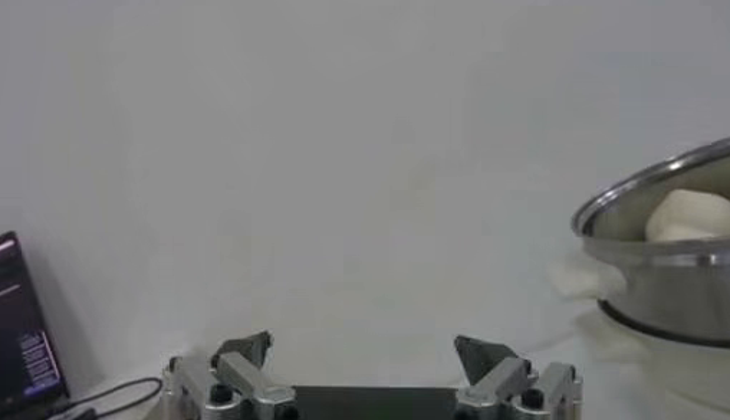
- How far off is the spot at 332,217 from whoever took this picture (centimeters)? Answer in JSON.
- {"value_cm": 66.4}
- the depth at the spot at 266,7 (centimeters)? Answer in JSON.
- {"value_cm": 64.3}
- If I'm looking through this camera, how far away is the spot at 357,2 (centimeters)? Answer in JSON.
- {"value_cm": 64.3}
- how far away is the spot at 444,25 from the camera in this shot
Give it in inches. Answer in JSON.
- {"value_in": 25.3}
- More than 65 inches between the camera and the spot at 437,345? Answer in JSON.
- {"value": false}
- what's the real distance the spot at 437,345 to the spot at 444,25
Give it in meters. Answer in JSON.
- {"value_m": 0.442}
